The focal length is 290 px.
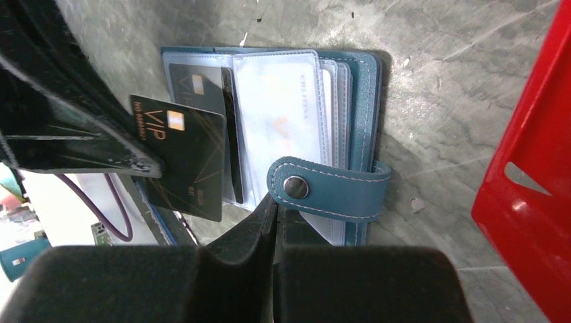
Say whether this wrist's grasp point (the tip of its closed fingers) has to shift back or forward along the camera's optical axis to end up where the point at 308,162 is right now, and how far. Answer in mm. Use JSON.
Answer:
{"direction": "back", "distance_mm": 44}

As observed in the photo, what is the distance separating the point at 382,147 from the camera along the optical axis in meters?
0.116

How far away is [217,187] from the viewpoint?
18.2 cm

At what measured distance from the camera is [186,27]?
18.7 cm

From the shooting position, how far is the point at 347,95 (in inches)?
4.32

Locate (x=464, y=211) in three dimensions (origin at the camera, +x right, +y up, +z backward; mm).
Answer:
(61, -18, -102)

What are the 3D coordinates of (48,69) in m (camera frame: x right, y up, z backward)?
(-0.123, 0.046, -0.146)

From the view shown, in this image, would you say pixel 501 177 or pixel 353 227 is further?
pixel 353 227

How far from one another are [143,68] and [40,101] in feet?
0.367

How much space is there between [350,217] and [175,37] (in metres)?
0.175

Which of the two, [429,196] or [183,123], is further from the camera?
[183,123]

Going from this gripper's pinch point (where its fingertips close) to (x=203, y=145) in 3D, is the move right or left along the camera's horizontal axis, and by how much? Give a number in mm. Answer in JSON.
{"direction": "left", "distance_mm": 44}

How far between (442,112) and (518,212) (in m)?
0.038

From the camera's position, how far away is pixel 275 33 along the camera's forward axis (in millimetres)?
137

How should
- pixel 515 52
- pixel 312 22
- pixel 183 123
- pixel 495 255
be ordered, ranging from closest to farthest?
1. pixel 515 52
2. pixel 495 255
3. pixel 312 22
4. pixel 183 123

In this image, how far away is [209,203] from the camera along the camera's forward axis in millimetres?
190

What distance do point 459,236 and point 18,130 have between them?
222mm

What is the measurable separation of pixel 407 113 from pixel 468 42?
2.9 centimetres

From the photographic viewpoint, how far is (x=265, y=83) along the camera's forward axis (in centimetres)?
13.4

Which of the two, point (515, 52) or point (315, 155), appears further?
point (315, 155)

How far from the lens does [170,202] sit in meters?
0.195

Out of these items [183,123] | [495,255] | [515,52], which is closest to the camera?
[515,52]

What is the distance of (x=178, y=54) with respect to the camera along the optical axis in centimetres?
17.3

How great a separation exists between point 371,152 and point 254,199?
85 mm

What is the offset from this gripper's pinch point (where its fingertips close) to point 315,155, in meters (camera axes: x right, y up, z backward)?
(0.017, 0.021, 0.021)

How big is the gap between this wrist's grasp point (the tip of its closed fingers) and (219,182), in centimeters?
4.9

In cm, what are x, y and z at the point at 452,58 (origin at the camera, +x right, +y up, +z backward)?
(5.0, 3.2, -9.0)
